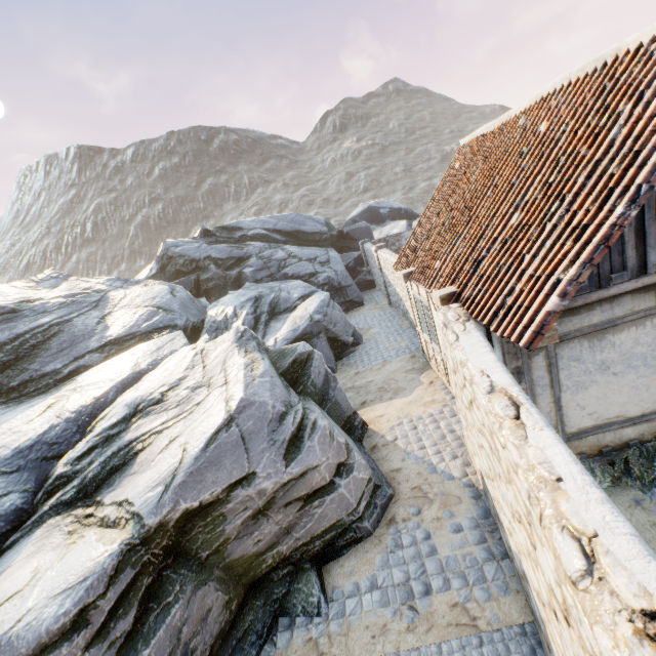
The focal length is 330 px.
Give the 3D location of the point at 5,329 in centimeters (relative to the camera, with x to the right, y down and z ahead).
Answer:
(-1083, 5, 1102)

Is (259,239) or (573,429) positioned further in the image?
(259,239)

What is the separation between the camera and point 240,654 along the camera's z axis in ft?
14.4

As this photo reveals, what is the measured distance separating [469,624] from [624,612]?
3530 mm

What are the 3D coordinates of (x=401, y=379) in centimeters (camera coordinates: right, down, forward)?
(224, 158, 1002)

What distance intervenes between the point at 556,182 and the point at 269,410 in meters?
5.36

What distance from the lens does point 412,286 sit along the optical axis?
9.39 metres

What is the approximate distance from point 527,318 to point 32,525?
26.7 ft

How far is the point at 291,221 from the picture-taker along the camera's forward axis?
24.3 meters

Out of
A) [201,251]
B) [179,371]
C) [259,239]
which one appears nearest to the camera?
[179,371]

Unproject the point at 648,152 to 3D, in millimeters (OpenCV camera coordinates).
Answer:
(3363, -1845, 3443)

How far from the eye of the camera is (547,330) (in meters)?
3.77

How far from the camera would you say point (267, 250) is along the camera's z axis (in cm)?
2091

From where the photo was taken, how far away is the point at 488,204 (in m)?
6.40

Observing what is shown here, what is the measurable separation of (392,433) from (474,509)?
2.65 meters

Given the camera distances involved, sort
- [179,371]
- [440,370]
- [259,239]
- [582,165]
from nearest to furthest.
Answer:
[582,165], [179,371], [440,370], [259,239]

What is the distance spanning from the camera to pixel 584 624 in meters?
1.63

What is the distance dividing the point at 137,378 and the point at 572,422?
9263 mm

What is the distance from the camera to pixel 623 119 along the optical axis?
4004 millimetres

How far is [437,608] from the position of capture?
430 centimetres

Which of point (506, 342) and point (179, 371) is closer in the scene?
point (506, 342)

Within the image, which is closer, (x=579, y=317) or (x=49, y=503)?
(x=579, y=317)

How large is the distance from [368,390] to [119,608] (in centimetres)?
746
